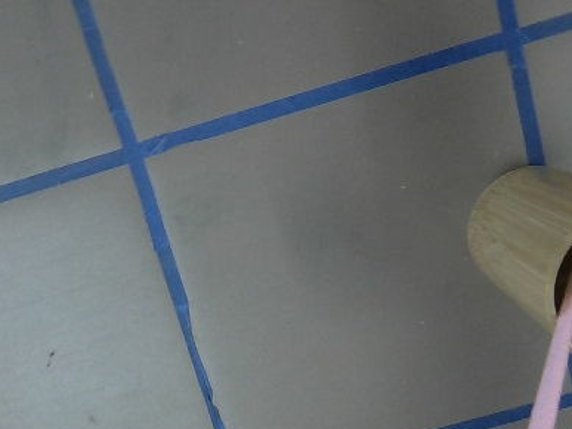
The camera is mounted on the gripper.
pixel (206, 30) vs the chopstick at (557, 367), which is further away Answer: pixel (206, 30)
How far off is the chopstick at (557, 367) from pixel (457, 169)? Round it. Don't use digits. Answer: seventeen centimetres
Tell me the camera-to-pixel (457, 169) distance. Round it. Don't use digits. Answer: forty-three centimetres
